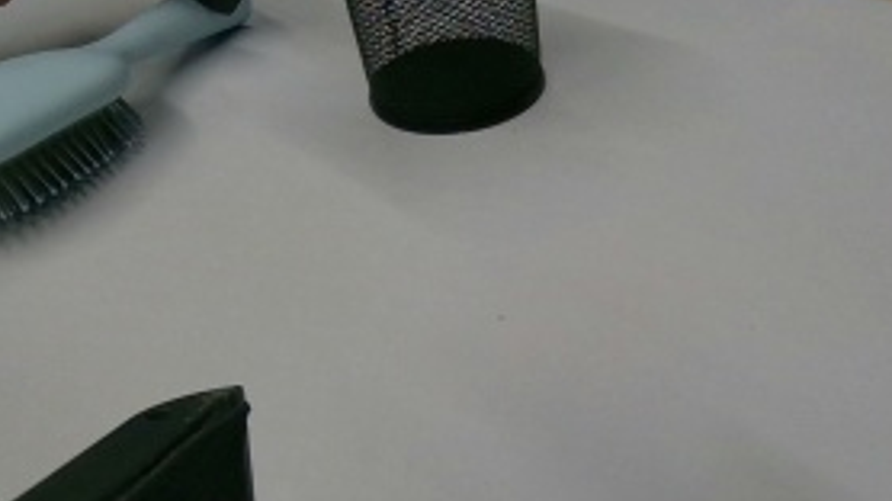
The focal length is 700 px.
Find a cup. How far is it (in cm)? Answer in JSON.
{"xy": [444, 24], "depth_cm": 28.1}
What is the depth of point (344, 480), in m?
0.191
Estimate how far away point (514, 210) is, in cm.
26.2
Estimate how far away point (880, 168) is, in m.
0.257
